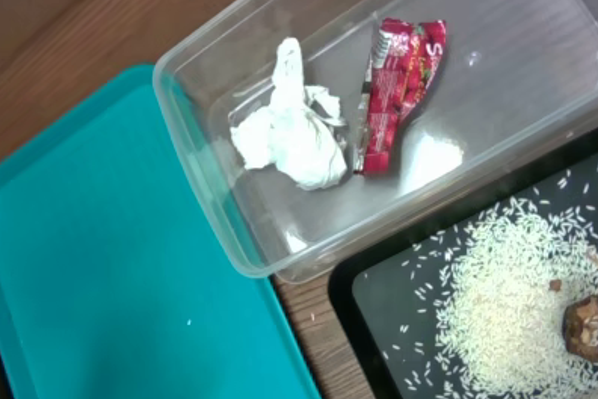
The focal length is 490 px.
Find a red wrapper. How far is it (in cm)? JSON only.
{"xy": [409, 47], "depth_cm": 37.9}
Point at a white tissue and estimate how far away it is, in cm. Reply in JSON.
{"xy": [286, 136], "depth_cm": 39.1}
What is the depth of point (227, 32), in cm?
36.0
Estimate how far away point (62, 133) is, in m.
0.51
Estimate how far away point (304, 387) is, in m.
0.41
